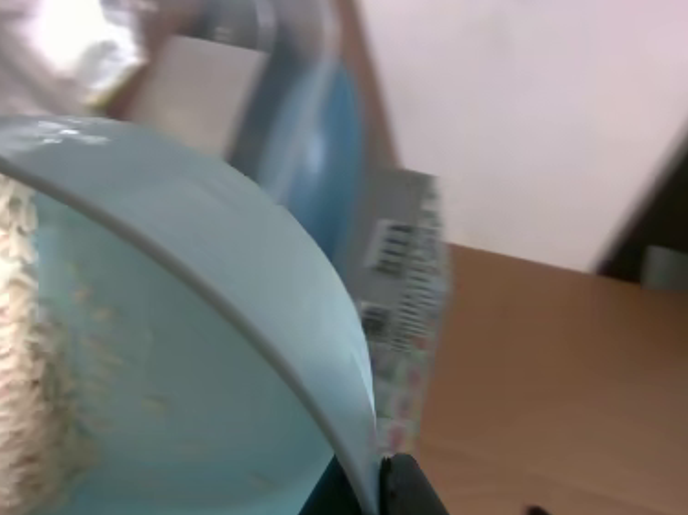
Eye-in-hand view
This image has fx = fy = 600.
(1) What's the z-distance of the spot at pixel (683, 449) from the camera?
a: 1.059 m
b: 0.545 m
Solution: a
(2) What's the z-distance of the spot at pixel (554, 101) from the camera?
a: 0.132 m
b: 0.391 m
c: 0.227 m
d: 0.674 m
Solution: d
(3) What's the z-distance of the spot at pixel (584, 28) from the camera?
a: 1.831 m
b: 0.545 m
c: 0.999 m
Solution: b
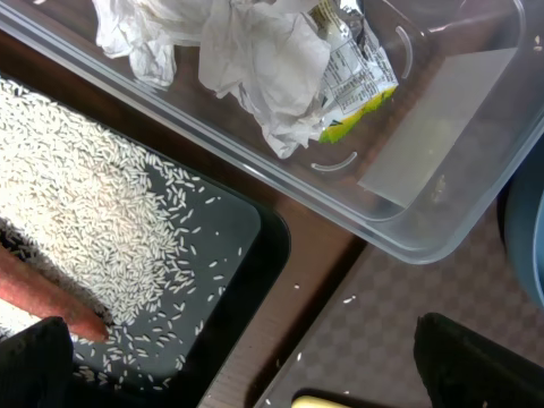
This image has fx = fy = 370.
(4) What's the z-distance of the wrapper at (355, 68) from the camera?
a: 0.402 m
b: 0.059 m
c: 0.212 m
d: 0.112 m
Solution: c
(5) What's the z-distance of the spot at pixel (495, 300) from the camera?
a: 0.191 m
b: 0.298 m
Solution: b
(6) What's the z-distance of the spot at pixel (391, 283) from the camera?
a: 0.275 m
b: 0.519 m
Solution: a
